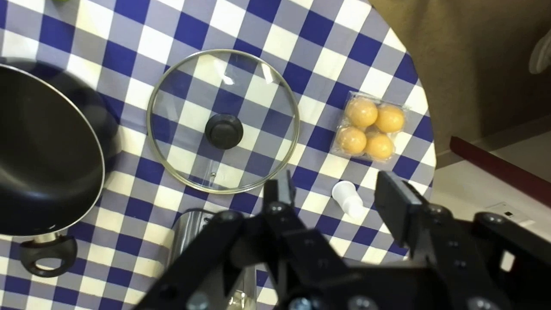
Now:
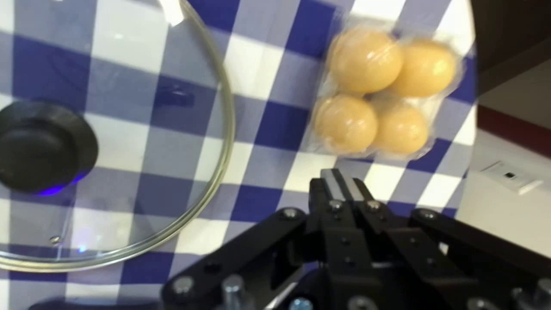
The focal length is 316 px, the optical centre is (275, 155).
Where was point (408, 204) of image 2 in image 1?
hidden
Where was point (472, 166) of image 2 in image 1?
[479, 200]
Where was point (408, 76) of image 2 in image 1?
[381, 122]
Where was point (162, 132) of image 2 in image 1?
[265, 134]
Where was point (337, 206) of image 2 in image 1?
on the gripper
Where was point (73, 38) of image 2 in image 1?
[240, 91]
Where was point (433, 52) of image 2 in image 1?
[393, 113]
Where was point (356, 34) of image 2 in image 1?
[358, 101]
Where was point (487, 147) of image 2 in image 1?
[495, 187]
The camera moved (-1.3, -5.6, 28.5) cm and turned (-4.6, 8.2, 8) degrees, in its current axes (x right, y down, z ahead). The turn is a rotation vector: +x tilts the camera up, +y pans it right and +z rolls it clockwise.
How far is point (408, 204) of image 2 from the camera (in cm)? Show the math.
Match in image 1: hidden, so can't triangulate
Depth by eye ≈ 36.9 cm
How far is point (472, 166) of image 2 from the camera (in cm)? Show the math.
Match in image 1: (479, 200)
Lens distortion: small
Corrected for the turn = (479, 200) rotated by (4.6, -8.2, -8) degrees = (421, 149)
Shift in x = 421 - 472 = -51 px
Pixels from centre = 421 - 275 = 146 px
Depth = (focal length · move right - pixels from centre · move ahead) / shift = (316 · (-1.3) - 146 · 28.5) / (-51) = (-410.8 - 4161) / (-51) = -4571.8 / (-51) = 89.6 cm
